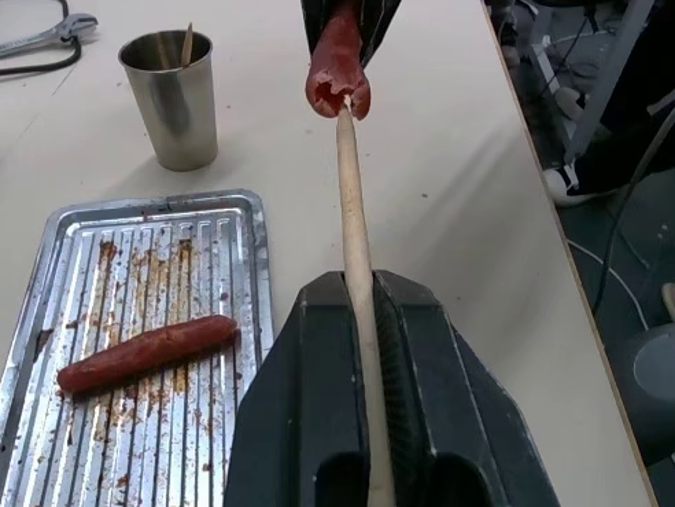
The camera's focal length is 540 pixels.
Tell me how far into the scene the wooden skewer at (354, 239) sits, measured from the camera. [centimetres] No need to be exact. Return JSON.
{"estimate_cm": 11}
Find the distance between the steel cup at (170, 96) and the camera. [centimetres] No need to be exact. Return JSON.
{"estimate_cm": 34}
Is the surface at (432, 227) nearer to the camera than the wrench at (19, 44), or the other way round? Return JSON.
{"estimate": "surface at (432, 227)"}
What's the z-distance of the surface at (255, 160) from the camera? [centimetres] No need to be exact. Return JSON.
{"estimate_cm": 41}
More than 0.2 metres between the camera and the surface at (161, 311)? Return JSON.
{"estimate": true}
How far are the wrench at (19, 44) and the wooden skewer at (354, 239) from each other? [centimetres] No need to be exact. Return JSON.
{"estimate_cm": 56}
